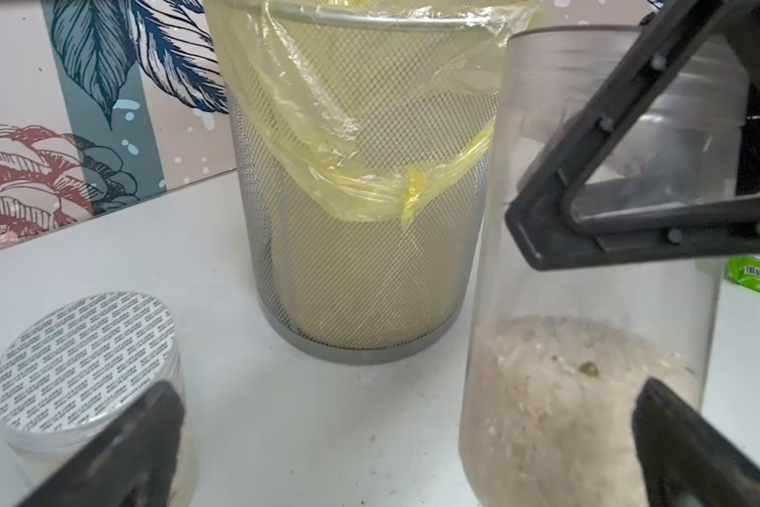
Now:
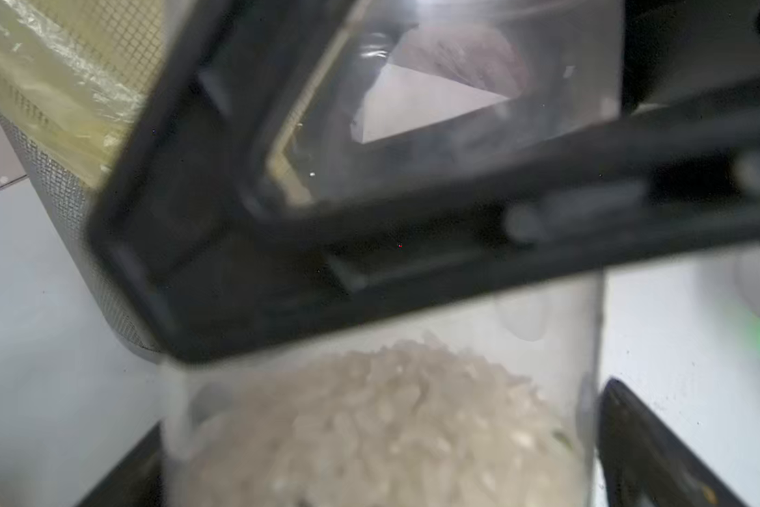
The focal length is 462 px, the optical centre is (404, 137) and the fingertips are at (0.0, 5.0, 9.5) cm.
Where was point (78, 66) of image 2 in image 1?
[317, 91]
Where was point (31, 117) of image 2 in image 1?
[266, 125]
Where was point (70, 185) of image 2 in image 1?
[268, 183]
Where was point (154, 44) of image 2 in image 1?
[366, 82]
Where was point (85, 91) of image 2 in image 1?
[316, 109]
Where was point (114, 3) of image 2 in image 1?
[348, 51]
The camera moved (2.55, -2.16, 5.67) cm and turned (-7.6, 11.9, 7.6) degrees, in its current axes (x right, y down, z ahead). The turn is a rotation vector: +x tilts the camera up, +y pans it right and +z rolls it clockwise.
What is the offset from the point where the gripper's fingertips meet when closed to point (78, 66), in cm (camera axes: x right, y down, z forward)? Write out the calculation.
Match in image 1: (317, 91)
Lens distortion: small
With the camera's turn undone = (317, 91) rotated by (7.6, -11.9, -7.6) degrees = (199, 43)
Parallax in x = 199 − 78 = 121 px
Pixels from centre = 199 − 404 = -205 px
Depth = (focal length × move right − pixels from centre × move ahead) ÷ parallax = (462 × 2.55 − (-205) × 5.67) ÷ 121 = (1178.1 − (-1162.35)) ÷ 121 = 2340.45 ÷ 121 = 19.3 cm
Right of the camera ≈ -13.6 cm
Down from the camera ≈ -2.8 cm
From the fingertips = (right, down, depth) − fingertips = (-13.6, -2.8, 19.3) − (0.0, 5.0, 9.5) = (-13.6, -7.8, 9.8) cm
Between the fingers? no
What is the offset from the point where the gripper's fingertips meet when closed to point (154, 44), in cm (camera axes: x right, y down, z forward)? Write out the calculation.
Match in image 1: (366, 82)
Lens distortion: small
With the camera's turn undone = (366, 82) rotated by (7.6, -11.9, -7.6) degrees = (252, 27)
Parallax in x = 252 − 154 = 98 px
Pixels from centre = 252 − 404 = -152 px
Depth = (focal length × move right − pixels from centre × move ahead) ÷ parallax = (462 × 2.55 − (-152) × 5.67) ÷ 98 = (1178.1 − (-861.84)) ÷ 98 = 2039.94 ÷ 98 = 20.8 cm
Right of the camera ≈ -11.3 cm
Down from the camera ≈ -4.0 cm
From the fingertips = (right, down, depth) − fingertips = (-11.3, -4.0, 20.8) − (0.0, 5.0, 9.5) = (-11.3, -9.0, 11.3) cm
Between the fingers? no
